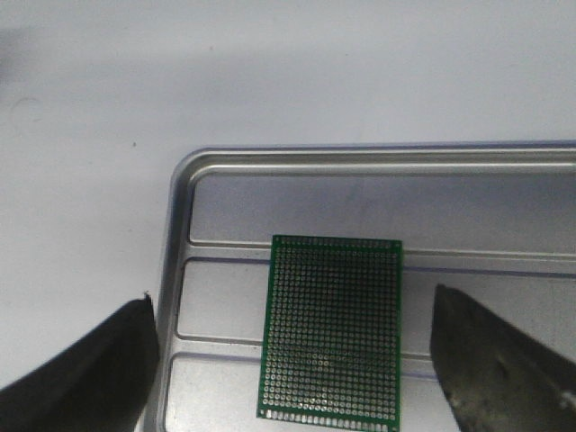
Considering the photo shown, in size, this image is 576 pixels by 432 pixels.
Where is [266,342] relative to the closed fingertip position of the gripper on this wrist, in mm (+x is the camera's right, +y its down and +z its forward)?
(-11, 31, 87)

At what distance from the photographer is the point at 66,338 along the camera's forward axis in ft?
0.736

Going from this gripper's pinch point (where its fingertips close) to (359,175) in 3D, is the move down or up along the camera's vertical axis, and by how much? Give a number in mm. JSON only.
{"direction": "up", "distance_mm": 47}

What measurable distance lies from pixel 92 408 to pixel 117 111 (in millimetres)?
206

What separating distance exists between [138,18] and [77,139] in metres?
0.082

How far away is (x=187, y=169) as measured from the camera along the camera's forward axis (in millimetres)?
230

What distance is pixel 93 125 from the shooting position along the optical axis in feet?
0.840

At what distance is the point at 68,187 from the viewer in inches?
9.75

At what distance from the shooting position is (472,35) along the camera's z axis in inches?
9.01

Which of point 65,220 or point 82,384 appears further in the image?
point 65,220

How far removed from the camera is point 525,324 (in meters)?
0.187

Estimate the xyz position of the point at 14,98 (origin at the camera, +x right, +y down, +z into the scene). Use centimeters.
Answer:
(-16.4, -6.5, 27.1)

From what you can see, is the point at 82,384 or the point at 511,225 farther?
the point at 511,225

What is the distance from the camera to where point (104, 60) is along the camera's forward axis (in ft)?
0.876

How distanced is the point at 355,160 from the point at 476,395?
0.454 feet

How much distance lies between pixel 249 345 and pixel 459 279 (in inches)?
3.88

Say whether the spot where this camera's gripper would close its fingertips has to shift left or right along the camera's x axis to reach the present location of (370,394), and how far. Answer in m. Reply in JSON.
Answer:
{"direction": "right", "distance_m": 0.033}

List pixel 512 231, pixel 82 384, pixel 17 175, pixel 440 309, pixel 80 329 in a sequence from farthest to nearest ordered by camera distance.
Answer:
pixel 17 175 > pixel 80 329 > pixel 512 231 > pixel 440 309 > pixel 82 384

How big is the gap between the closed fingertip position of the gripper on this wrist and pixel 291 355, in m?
0.090

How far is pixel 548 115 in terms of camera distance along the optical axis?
0.690 feet

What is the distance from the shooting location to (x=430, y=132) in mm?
219

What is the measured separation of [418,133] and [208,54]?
126 mm

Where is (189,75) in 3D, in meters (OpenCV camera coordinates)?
(-0.055, -0.074, 0.253)

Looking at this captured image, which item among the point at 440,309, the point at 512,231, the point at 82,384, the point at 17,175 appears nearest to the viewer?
the point at 82,384

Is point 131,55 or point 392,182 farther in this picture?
point 131,55

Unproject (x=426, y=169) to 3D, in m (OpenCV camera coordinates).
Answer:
(0.067, -0.017, 0.211)

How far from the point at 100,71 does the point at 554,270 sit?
260 mm
